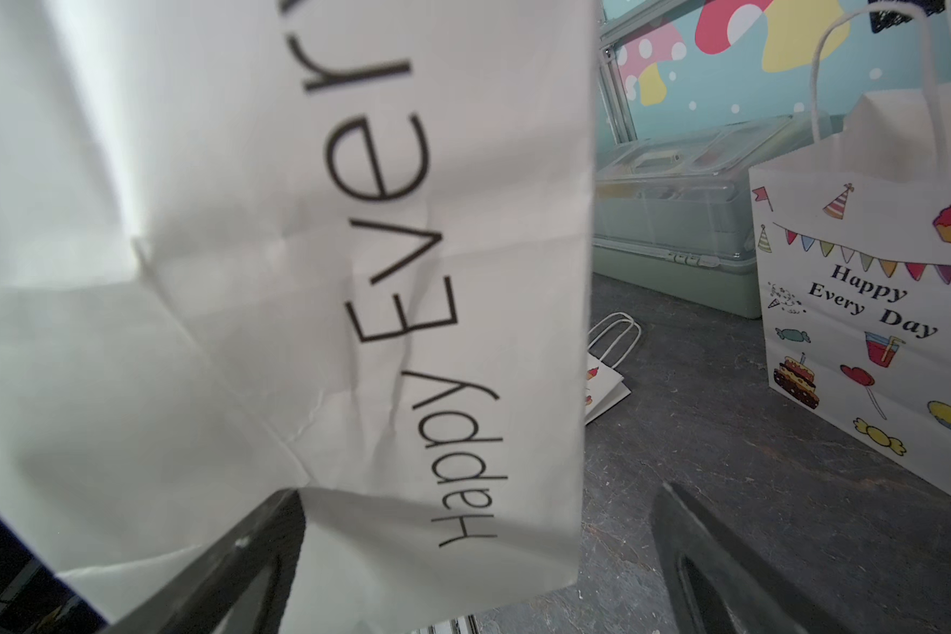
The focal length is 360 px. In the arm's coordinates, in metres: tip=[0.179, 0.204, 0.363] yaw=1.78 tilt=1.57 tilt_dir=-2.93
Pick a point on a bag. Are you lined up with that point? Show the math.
Bag: at (269, 230)
Going straight down, the gripper lands at: (478, 519)
Error right in the image ≈ 0.000 m
Error up in the image ≈ -0.001 m
Image right, in the arm's axes = (cos(yaw), sin(yaw)) = (cos(1.78), sin(1.78)) = (-0.208, 0.978)
Image up, in the arm's axes = (-sin(yaw), cos(yaw)) = (-0.978, -0.208)
Move = error right × image right + error up × image up = 0.000 × (-0.208, 0.978) + (-0.001) × (-0.978, -0.208) = (0.001, 0.000) m
Target = tip + move = (0.179, 0.204) + (0.001, 0.000) = (0.180, 0.204) m
Length of the move = √(0.001² + 0.000²) = 0.001 m
Lined up (within 0.02 m)? 0.001 < 0.02, so yes
